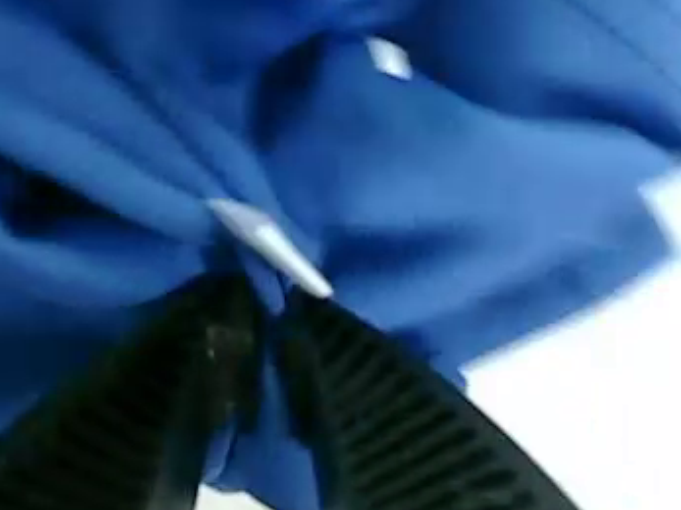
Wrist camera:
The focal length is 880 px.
Which is nearer to the camera, would you say: the spot at pixel [130, 352] or the spot at pixel [554, 393]? Tell me briefly.
The spot at pixel [130, 352], I think.
Please tell me whether the spot at pixel [299, 259] or the spot at pixel [167, 456] is farther from the camera. Answer in a sentence.
I'd go with the spot at pixel [299, 259].
Give me the range from the camera to the spot at pixel [672, 365]. (in centimeters) No need to be exact. Tell me briefly.
18 centimeters.
Could you estimate how far the spot at pixel [309, 305] is from the camera (centimeters)? No need to be exact. Answer in a sentence.
It's 12 centimeters away.
Give me the range from the camera to the spot at pixel [413, 405]. (in centimeters) No need to be exact. Answer in a sentence.
It's 10 centimeters away.
Please estimate how far the spot at pixel [672, 365] lies from the spot at pixel [167, 456]. (in centimeters) No need to be exact. Tell me briefly.
About 12 centimeters.
